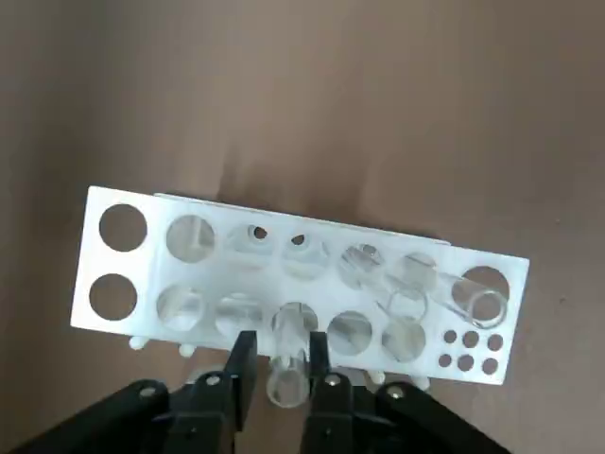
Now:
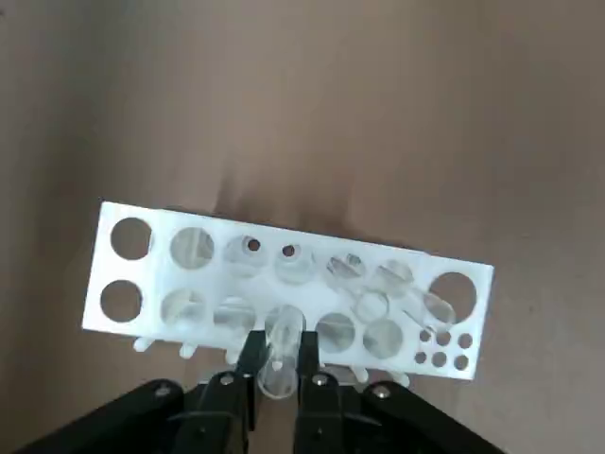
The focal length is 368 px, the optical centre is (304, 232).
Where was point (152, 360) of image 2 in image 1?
[148, 360]
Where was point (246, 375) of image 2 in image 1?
on the gripper
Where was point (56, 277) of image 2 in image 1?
[45, 271]
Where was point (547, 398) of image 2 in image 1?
[580, 402]
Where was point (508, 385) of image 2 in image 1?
[536, 387]
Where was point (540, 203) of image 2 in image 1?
[574, 189]
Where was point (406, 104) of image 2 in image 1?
[427, 79]
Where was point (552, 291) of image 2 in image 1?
[587, 286]
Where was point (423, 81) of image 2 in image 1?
[446, 53]
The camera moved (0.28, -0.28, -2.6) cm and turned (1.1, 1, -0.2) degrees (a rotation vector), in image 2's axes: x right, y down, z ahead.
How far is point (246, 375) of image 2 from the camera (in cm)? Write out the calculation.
Match in image 1: it moves with the camera, so can't triangulate
Depth ≈ 11.6 cm
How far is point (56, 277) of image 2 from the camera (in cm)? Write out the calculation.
Match in image 1: (45, 271)
Lens distortion: small
With the camera's turn undone = (45, 271) rotated by (-1.1, -1, 0.2) degrees = (35, 278)
Parallax in x = 35 − 56 = -21 px
Pixels from centre = 35 − 304 = -269 px
Depth = (focal length × move right − pixels from centre × move ahead) ÷ parallax = (368 × 0.28 − (-269) × (-2.6)) ÷ (-21) = (103.04 − 699.4) ÷ (-21) = -596.36 ÷ (-21) = 28.4 cm
